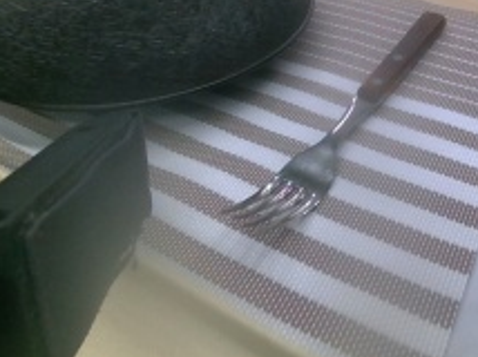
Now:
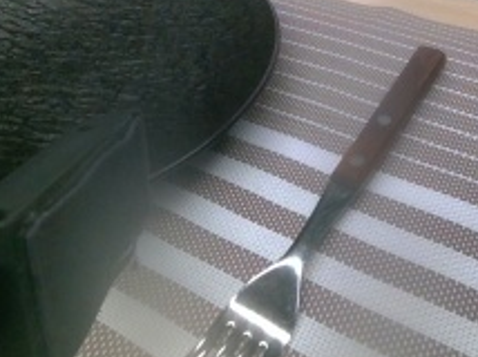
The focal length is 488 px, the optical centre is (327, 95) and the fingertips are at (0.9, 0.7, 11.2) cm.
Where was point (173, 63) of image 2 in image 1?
[226, 19]
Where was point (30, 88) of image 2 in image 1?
[111, 33]
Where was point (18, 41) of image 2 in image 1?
[97, 2]
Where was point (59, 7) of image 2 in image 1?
out of view
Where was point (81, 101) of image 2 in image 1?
[154, 42]
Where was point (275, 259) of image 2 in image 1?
[314, 145]
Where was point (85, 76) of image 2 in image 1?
[156, 27]
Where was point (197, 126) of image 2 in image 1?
[251, 55]
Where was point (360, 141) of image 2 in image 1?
[379, 69]
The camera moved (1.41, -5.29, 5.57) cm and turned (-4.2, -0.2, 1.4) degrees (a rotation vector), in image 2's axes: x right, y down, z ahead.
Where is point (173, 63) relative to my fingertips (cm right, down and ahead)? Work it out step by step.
Same point in image 1: (226, 19)
Lens distortion: small
Without the rotation = (226, 19) rotated by (4.2, 0.2, -1.4) degrees = (224, -16)
Shift in y = -16 − 63 = -79 px
Pixels from centre = -16 − 95 = -111 px
Depth = (focal length × move down − pixels from centre × move ahead) / shift = (488 × (-5.29) − (-111) × 5.57) / (-79) = (-2581.52 − (-618.27)) / (-79) = -1963.25 / (-79) = 24.9 cm
Right of the camera = (x − centre x) × depth / focal length = (173 − 327) × 24.9 / 488 = -7.9 cm
Down from the camera = (y − centre y) × depth / focal length = (63 − 95) × 24.9 / 488 = -1.6 cm
Offset = (right, down, depth) − fingertips = (-7.9, -1.6, 24.9) − (0.9, 0.7, 11.2) = (-8.8, -2.3, 13.7) cm
Would closing now pinch that exact spot? no
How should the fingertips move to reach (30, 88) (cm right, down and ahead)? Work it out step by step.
Same point in image 1: (111, 33)
Lens distortion: small
Without the rotation = (111, 33) rotated by (4.2, 0.2, -1.4) degrees = (109, 2)
Shift in y = 2 − 88 = -86 px
Pixels from centre = 2 − 95 = -93 px
Depth = (focal length × move down − pixels from centre × move ahead) / shift = (488 × (-5.29) − (-93) × 5.57) / (-86) = (-2581.52 − (-518.01)) / (-86) = -2063.51 / (-86) = 24.0 cm
Right of the camera ≈ -14.8 cm
Down from the camera ≈ -0.4 cm
Offset = (right, down, depth) − fingertips = (-14.8, -0.4, 24.0) − (0.9, 0.7, 11.2) = (-15.7, -1.1, 12.8) cm
Would closing now pinch that exact spot? no
